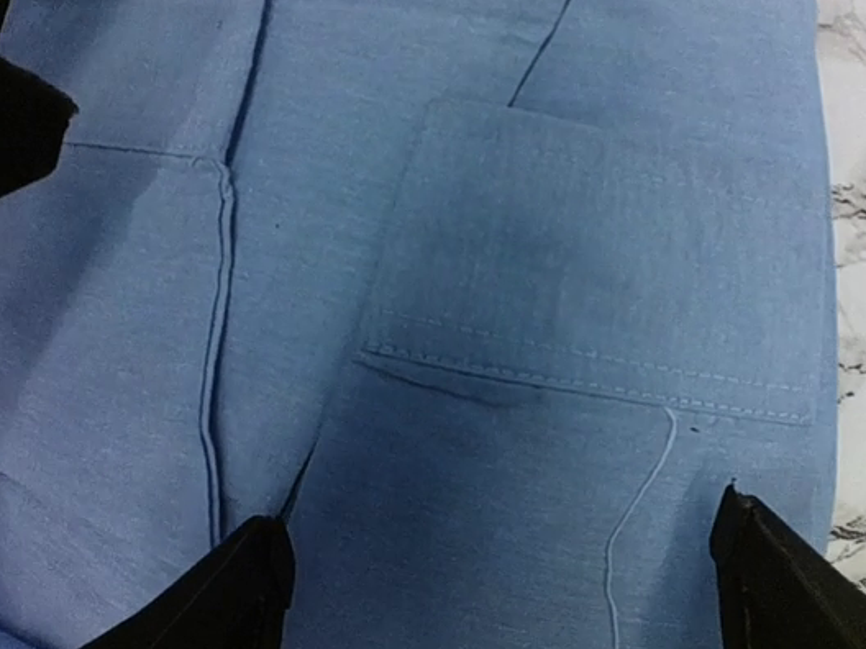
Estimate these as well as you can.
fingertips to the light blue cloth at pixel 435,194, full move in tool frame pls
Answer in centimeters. Left 1.2 cm, up 4.8 cm and forward 5.4 cm
